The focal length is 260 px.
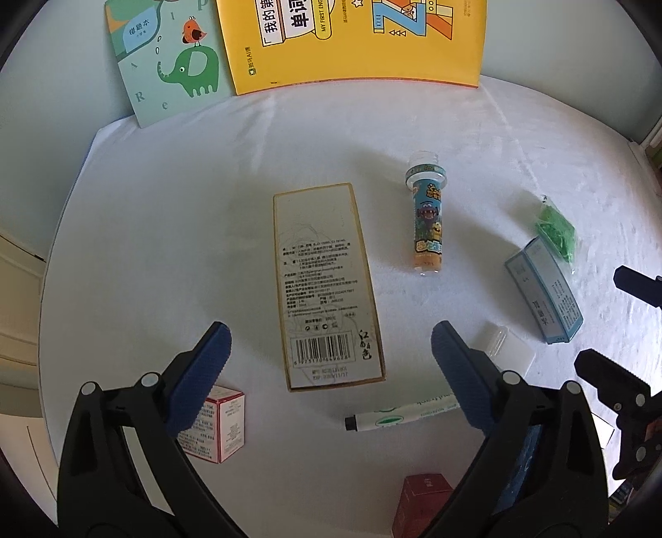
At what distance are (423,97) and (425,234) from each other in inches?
7.57

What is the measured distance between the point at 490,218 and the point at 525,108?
0.238 m

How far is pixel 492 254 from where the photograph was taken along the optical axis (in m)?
0.172

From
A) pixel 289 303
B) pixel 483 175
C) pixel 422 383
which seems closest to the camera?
pixel 289 303

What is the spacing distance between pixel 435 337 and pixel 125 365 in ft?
0.814

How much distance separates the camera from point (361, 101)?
241mm

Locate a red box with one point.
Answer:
(421,500)

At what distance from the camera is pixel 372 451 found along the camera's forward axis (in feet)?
0.433

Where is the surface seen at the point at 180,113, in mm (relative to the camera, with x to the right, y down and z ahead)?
(-215, -205, 271)

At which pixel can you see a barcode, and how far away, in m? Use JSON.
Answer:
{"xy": [322, 348], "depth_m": 0.115}

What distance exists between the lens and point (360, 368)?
0.364ft

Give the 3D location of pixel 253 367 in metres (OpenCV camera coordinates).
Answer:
(-0.054, 0.075, 0.158)

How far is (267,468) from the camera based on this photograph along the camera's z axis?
130mm

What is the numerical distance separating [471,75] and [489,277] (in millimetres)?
272

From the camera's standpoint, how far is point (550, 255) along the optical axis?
0.139 m

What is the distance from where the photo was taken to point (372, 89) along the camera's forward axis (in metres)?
0.249

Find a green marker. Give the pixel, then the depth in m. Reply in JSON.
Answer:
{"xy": [397, 418], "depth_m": 0.131}

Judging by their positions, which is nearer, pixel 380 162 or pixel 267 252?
pixel 267 252

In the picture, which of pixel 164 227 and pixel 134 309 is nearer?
pixel 134 309

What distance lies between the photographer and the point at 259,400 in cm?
14.9

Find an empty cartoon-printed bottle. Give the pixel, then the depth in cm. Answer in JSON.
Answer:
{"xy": [425, 219], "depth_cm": 16.4}

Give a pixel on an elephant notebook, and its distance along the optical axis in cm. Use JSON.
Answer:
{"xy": [173, 67], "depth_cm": 21.7}
